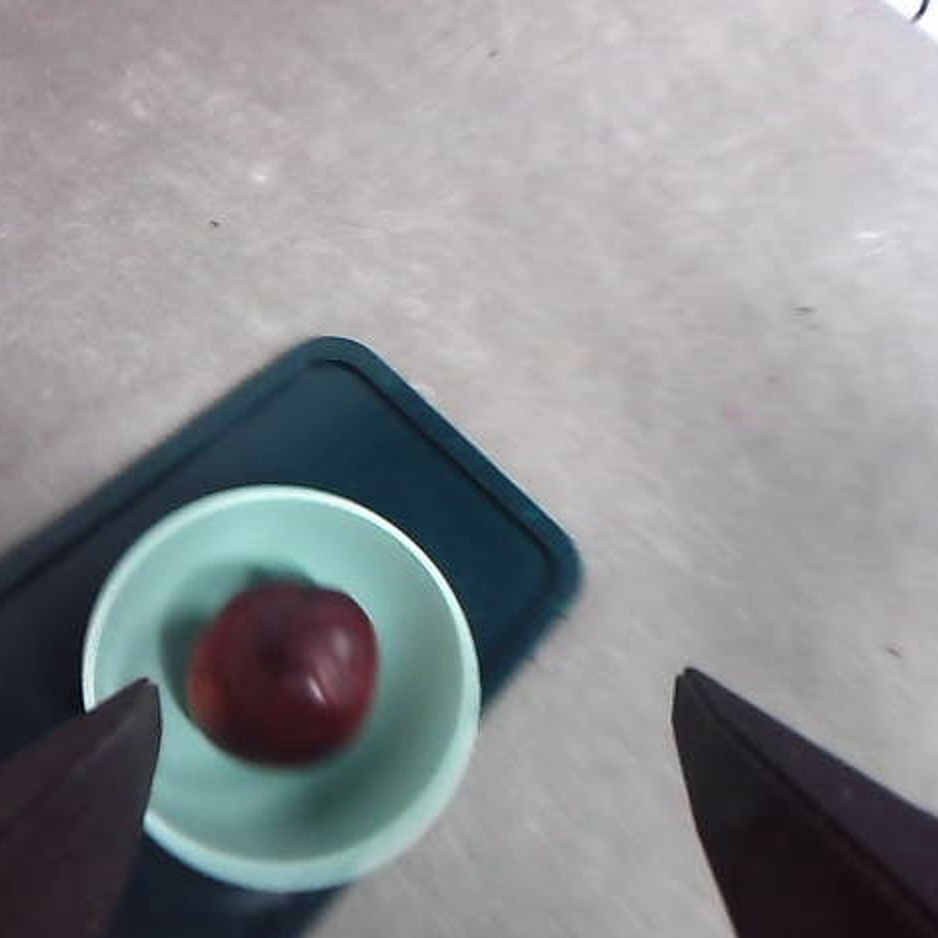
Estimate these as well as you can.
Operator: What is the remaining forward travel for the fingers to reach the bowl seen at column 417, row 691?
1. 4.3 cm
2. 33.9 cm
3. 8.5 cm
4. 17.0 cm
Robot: 4
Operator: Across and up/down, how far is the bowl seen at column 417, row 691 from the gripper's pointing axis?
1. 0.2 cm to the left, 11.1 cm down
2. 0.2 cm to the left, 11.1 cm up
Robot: 1
